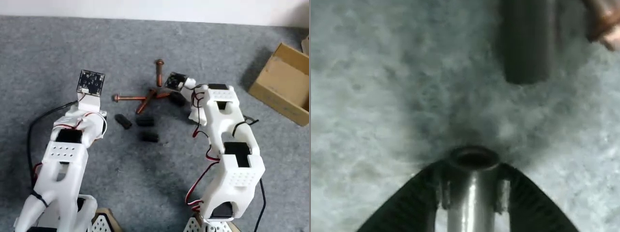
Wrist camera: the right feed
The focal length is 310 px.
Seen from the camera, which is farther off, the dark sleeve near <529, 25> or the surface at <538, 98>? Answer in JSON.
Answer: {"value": "surface at <538, 98>"}
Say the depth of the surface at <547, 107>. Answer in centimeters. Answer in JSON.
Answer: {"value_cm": 13.4}
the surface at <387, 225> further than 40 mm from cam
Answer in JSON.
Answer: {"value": true}
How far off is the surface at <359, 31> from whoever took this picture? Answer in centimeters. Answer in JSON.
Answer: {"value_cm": 12.1}
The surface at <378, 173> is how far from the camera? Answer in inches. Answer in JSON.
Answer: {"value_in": 5.6}
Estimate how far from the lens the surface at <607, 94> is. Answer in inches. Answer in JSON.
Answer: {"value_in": 5.3}
